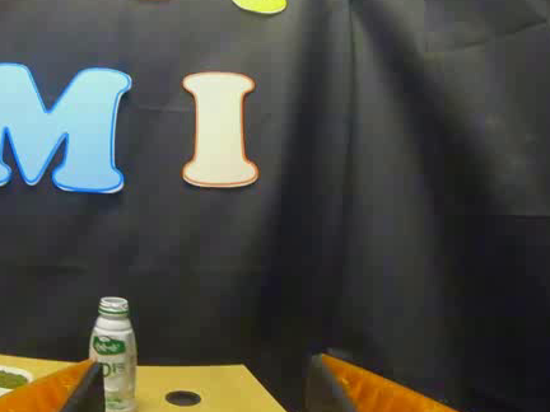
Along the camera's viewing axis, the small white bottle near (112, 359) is 18.1 inches out.
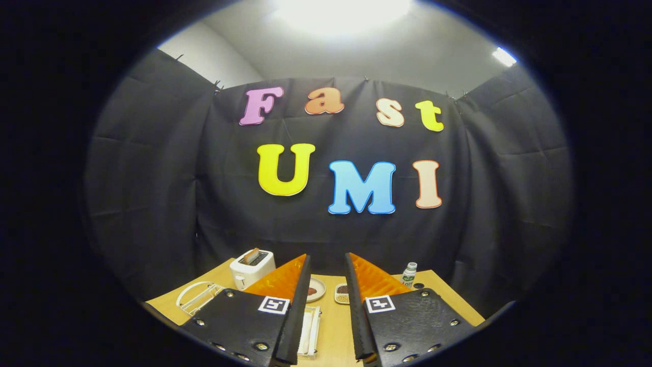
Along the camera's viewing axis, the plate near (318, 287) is 23.9 inches out.
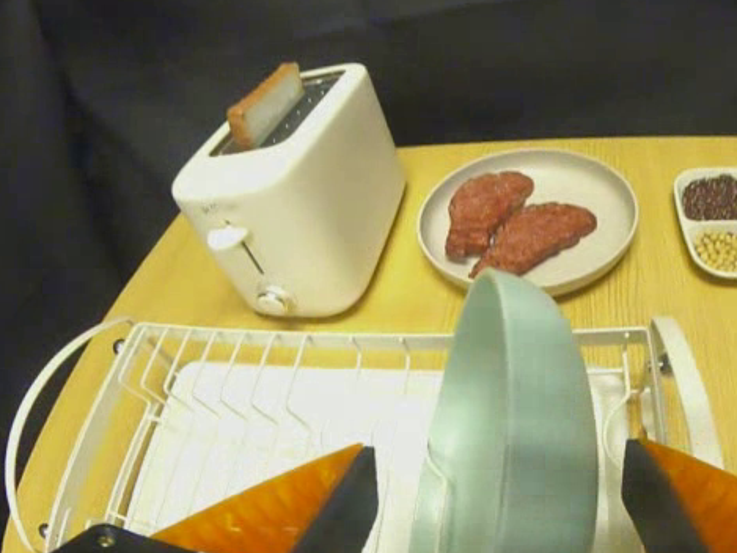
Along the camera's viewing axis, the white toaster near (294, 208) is 14.6 inches out.
